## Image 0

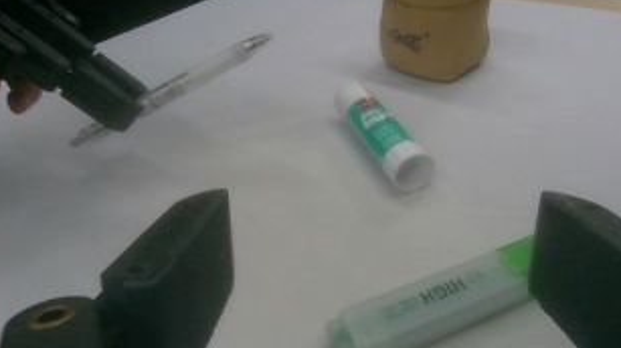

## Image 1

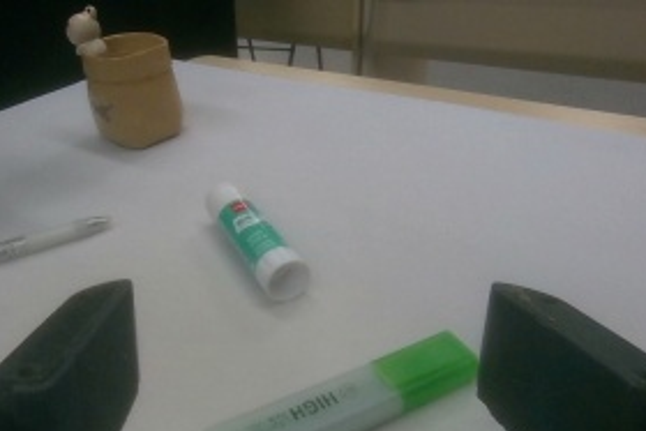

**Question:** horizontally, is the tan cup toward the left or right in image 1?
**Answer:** left

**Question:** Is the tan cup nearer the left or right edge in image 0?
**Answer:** right

